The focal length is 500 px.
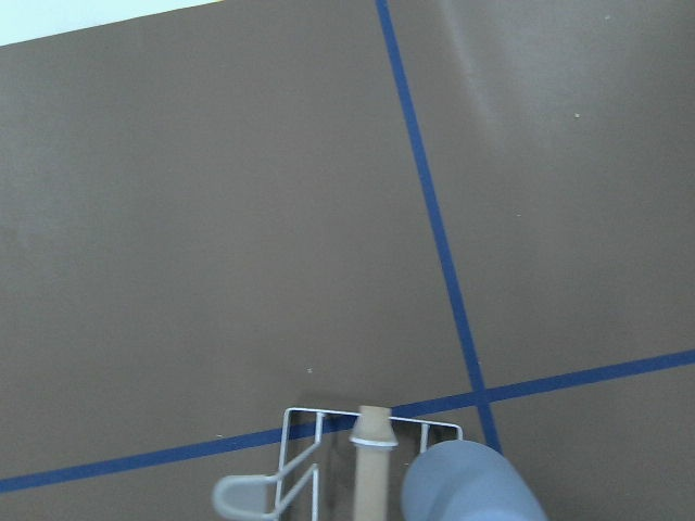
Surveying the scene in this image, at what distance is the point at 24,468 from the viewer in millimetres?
398

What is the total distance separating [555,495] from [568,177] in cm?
25.2

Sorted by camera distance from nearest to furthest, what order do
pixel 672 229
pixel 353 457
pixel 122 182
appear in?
pixel 353 457
pixel 672 229
pixel 122 182

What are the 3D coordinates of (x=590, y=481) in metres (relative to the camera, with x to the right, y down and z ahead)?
(0.179, 0.161, 0.370)

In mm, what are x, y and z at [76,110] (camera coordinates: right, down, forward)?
(-253, -143, 470)

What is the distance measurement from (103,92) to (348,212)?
0.261 m

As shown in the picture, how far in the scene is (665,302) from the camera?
15.60 inches

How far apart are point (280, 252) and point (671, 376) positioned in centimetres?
32.1

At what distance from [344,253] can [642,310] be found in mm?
240

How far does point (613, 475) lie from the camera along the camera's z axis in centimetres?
37.0

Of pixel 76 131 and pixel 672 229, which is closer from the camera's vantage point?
pixel 672 229

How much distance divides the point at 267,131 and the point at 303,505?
0.311 metres

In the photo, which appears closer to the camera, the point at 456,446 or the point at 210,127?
the point at 456,446

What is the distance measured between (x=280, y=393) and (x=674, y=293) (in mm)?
322

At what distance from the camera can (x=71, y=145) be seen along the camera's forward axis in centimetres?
46.2

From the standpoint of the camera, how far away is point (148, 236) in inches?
17.20

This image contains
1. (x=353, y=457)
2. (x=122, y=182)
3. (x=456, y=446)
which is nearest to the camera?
(x=456, y=446)

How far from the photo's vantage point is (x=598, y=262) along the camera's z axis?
40.7 cm

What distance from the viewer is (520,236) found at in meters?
0.416

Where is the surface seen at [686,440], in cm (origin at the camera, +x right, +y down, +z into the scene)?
(25.2, 13.2, 37.2)

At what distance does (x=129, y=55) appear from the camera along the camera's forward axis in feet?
1.573

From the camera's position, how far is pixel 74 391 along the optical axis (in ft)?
1.345

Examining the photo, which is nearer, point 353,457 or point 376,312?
point 353,457
